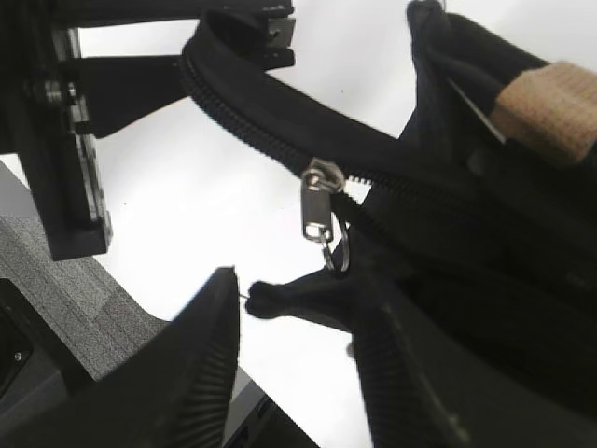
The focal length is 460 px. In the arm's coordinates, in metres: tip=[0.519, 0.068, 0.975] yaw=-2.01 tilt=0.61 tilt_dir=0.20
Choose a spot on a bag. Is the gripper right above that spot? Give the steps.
Bag: at (459, 279)
Going straight down, the gripper lands at: (313, 295)
Gap right in the image ≈ 0.039 m
Gap up in the image ≈ 0.005 m
Image right, in the arm's axes = (cos(yaw), sin(yaw)) = (cos(-2.01), sin(-2.01)) = (-0.425, -0.905)
Image up, in the arm's axes = (-sin(yaw), cos(yaw)) = (0.905, -0.425)
Move = gap right · image right + gap up · image up = 0.039 · (-0.425, -0.905) + 0.005 · (0.905, -0.425) = (-0.012, -0.037) m
New position = tip + move = (0.519, 0.068) + (-0.012, -0.037) = (0.507, 0.031) m
Distance to move = √((-0.012)² + (-0.037)²) = 0.039 m
Lined up (within 0.02 m)? 0.039 ≥ 0.02, so no
